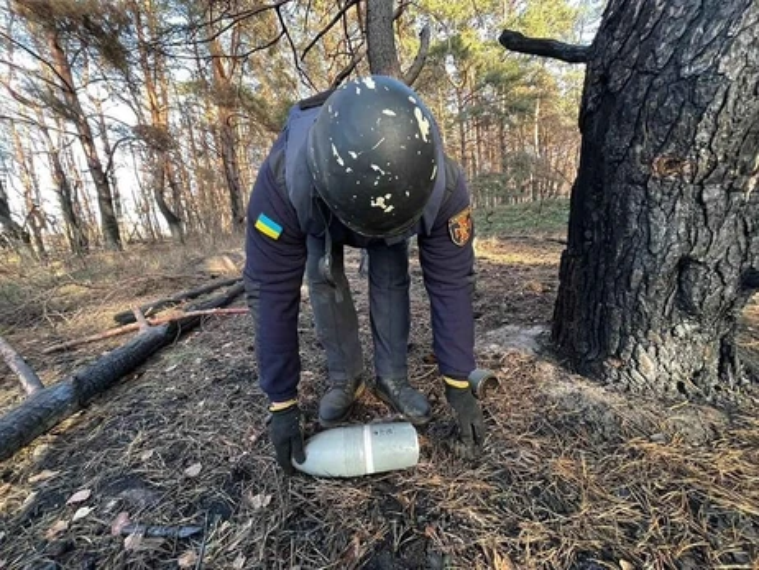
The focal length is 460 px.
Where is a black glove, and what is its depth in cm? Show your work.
Pixel: (465, 414)
Edge pixels: (455, 380), (473, 455)
Apparent size = sqrt((473 - 455)**2 + (455 - 380)**2) = 77 px
True size ~ 19.2 cm
Distance from the camera = focal length * true size / apparent size = 460 * 19.2 / 77 = 114.7 cm
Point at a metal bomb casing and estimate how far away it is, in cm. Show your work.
Pixel: (360, 450)
Edge pixels: (293, 462), (418, 442)
Apparent size = sqrt((418 - 293)**2 + (462 - 442)**2) = 127 px
True size ~ 30.4 cm
Distance from the camera = focal length * true size / apparent size = 460 * 30.4 / 127 = 110.1 cm
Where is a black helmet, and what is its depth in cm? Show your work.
Pixel: (375, 155)
Edge pixels: (368, 78), (381, 235)
Apparent size = sqrt((381 - 368)**2 + (235 - 78)**2) = 158 px
True size ~ 31.5 cm
Distance from the camera = focal length * true size / apparent size = 460 * 31.5 / 158 = 91.7 cm
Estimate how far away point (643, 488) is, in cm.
97.9
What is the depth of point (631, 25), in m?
1.087
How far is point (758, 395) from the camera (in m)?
1.142
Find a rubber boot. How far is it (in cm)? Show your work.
Pixel: (404, 399)
Edge pixels: (377, 378), (429, 419)
Apparent size = sqrt((429 - 377)**2 + (419 - 378)**2) = 66 px
True size ~ 18.6 cm
Distance from the camera = focal length * true size / apparent size = 460 * 18.6 / 66 = 129.6 cm
